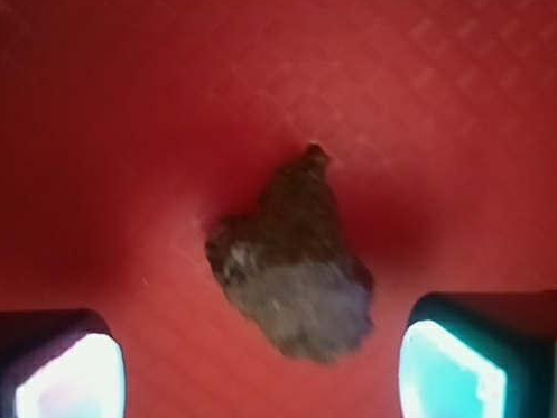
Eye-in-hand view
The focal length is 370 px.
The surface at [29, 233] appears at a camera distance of 10.3 cm.
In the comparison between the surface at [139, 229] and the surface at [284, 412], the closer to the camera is the surface at [139, 229].
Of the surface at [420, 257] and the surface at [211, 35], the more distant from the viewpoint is the surface at [420, 257].
